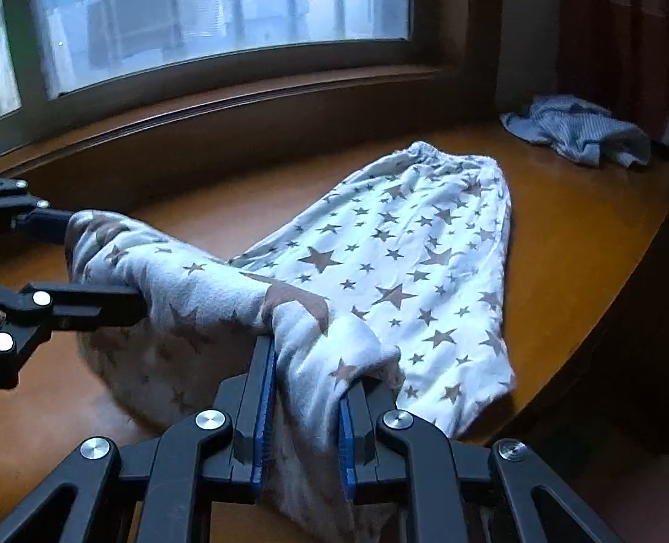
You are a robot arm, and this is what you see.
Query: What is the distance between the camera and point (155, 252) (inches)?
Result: 5.2 inches.
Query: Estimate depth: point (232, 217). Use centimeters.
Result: 36.7 centimeters.
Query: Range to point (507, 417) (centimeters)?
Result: 20.7 centimeters.
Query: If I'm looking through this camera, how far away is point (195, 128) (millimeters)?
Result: 367 millimeters.
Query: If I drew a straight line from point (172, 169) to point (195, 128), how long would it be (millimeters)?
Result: 53 millimeters.
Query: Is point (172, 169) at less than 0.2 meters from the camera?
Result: No.
